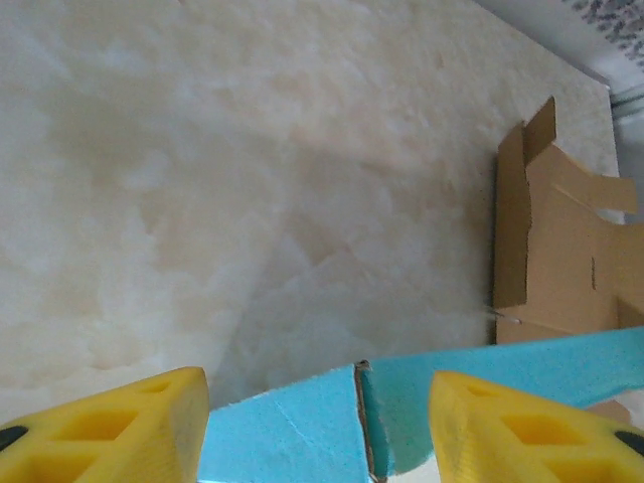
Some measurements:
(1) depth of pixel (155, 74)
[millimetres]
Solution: Roughly 200 mm.
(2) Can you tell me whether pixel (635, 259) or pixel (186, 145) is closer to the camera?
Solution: Pixel (186, 145).
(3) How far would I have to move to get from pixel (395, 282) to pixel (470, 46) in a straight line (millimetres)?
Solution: Roughly 245 mm.
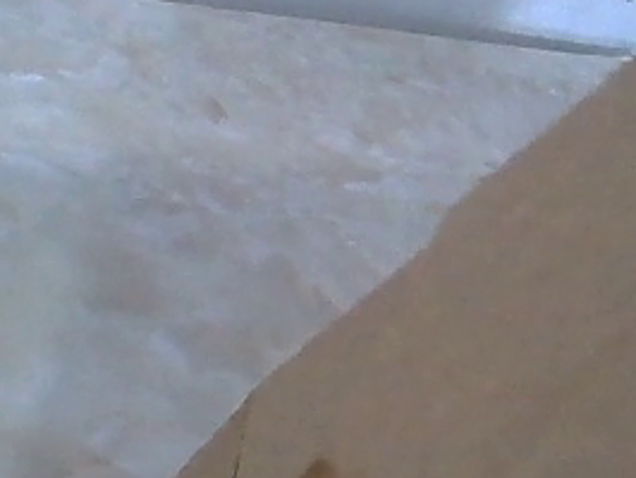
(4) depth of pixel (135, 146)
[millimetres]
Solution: Roughly 382 mm.
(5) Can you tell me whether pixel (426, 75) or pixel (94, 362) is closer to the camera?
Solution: Pixel (94, 362).
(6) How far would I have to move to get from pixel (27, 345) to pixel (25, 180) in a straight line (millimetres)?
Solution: Roughly 77 mm.
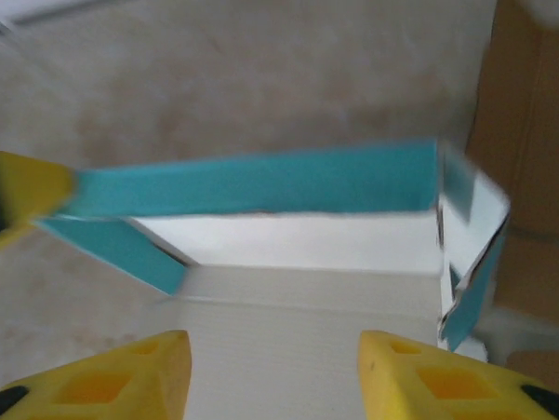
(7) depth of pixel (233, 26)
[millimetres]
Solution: Roughly 391 mm.
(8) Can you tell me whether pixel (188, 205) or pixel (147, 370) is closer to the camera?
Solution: Pixel (147, 370).
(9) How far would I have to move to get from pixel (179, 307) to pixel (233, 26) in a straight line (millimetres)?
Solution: Roughly 295 mm.
